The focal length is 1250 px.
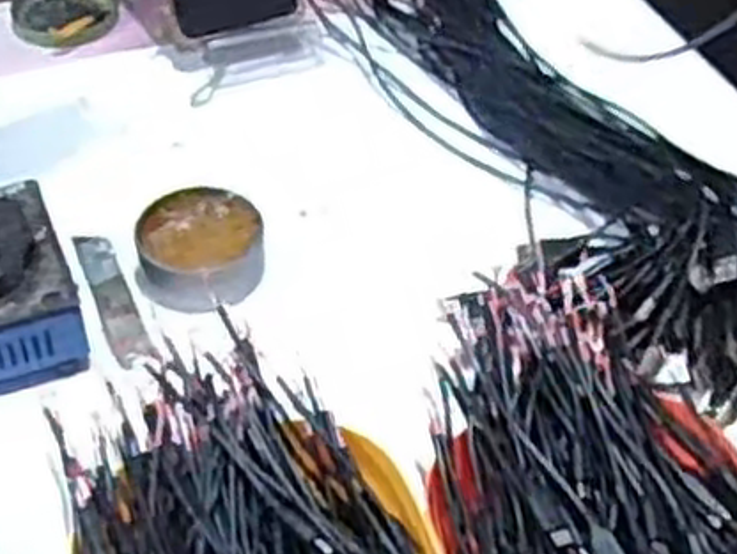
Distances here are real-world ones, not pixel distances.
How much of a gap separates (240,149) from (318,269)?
0.108 metres

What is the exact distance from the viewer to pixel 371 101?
729 millimetres

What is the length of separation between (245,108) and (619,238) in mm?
235

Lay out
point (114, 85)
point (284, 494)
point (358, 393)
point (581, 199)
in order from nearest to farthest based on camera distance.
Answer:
point (284, 494) < point (358, 393) < point (581, 199) < point (114, 85)

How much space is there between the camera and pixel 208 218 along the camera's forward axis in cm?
63.3

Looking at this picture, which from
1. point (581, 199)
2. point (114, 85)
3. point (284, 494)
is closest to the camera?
point (284, 494)

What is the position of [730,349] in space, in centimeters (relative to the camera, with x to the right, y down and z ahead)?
(16.4, 3.3, 56.7)

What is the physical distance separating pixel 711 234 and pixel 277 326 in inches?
8.41

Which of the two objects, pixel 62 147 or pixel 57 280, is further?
pixel 62 147

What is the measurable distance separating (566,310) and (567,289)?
1.4 centimetres

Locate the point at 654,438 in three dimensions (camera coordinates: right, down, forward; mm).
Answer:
(116, 65, 509)

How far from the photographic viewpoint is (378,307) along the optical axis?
612 mm

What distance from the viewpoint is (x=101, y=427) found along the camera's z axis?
518 millimetres

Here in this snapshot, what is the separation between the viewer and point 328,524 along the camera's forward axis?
477mm

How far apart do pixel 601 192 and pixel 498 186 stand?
0.180 feet

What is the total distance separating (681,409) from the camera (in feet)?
1.763

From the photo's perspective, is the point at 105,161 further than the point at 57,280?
Yes

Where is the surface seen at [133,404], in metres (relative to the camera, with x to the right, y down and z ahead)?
(-0.097, 0.053, 0.518)

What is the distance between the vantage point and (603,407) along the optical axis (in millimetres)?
506

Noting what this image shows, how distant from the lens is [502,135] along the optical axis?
70.7 centimetres

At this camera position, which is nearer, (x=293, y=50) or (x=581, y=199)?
(x=581, y=199)

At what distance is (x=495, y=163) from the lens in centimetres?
69.4

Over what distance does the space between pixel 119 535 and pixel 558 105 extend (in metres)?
0.362
